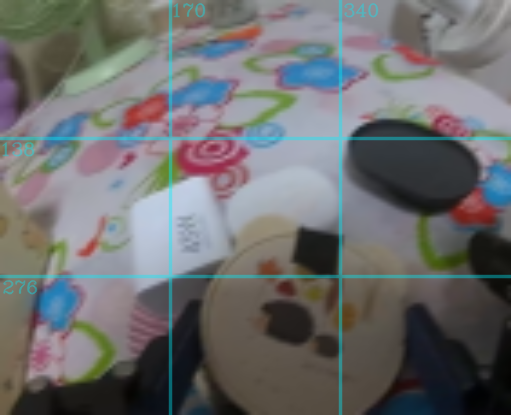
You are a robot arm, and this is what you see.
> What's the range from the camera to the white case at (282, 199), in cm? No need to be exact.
15 cm
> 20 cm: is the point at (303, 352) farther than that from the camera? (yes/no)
No
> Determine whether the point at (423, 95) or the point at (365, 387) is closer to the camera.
The point at (365, 387)
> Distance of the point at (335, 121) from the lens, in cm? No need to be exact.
22 cm
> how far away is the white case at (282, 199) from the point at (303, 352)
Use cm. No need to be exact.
7 cm
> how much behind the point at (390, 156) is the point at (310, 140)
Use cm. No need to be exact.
5 cm
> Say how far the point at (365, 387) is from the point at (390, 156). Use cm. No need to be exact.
11 cm
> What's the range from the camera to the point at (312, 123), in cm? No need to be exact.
22 cm
